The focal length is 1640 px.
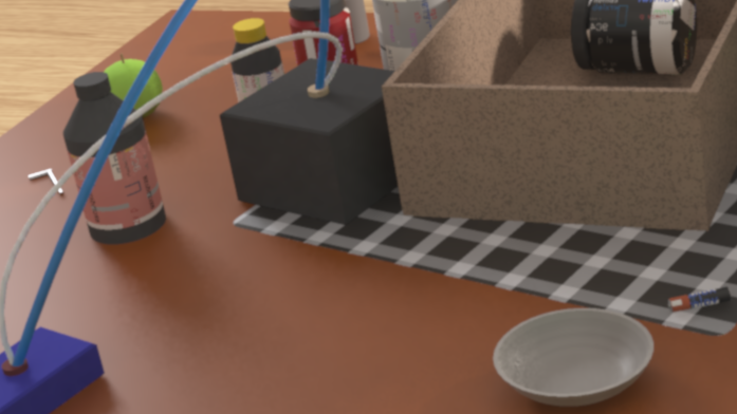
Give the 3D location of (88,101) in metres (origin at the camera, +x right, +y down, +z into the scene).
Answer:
(-0.237, -0.089, 1.394)

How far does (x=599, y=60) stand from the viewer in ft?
5.075

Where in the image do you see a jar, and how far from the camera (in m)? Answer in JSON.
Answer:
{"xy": [634, 29], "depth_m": 1.517}

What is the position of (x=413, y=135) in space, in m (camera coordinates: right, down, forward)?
(0.037, -0.059, 1.352)

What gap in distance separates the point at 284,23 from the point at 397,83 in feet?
1.762

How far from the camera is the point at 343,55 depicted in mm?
1633

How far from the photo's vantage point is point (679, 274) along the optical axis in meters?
1.239

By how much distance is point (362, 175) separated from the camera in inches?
55.05

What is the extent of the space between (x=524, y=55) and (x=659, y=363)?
0.573m

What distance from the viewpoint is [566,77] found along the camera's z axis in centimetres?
158.9

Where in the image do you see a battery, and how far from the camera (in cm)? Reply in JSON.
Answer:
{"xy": [699, 299], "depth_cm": 118.7}

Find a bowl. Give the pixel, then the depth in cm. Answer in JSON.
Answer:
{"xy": [573, 356], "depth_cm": 115.6}

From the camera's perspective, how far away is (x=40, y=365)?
1.211m

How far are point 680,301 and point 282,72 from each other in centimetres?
53.8

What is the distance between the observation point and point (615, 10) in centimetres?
152.7

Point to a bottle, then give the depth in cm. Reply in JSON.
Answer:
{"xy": [125, 173], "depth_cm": 140.5}

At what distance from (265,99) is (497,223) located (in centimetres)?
23.8

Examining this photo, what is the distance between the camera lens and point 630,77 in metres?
1.565
